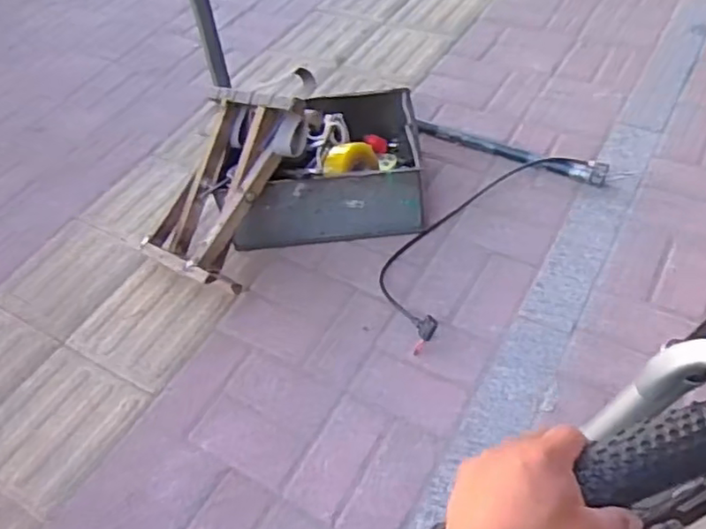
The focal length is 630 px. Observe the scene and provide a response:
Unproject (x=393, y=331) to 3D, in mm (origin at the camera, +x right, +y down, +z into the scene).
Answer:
(74, 121, 1145)

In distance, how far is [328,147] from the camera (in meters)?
1.22

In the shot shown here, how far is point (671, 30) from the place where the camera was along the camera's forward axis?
1556mm

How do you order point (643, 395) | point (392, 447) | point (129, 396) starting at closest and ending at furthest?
point (643, 395) → point (392, 447) → point (129, 396)

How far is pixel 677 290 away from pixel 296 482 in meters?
0.74

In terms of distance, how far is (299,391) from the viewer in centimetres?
111.5

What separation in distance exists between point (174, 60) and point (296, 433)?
1064 millimetres

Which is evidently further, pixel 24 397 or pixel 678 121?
pixel 678 121

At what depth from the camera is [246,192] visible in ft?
3.70

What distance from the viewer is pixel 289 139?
1.09 m

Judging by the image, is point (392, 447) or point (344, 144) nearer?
point (392, 447)

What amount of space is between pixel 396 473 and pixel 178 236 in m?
0.60

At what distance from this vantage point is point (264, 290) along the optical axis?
49.49 inches

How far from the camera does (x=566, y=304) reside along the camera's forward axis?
1140 mm

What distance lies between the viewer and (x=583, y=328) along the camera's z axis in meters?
1.11

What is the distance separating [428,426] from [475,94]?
32.40 inches

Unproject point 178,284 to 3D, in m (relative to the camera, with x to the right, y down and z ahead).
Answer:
(-0.345, 0.040, 1.279)

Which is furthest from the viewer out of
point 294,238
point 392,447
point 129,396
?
point 294,238

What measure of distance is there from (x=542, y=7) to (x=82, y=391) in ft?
4.76

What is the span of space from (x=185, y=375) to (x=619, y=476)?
0.87 m

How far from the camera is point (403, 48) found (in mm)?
1637

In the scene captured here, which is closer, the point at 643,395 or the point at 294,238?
the point at 643,395

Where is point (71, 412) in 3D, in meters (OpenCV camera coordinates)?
(-0.500, 0.263, 1.158)
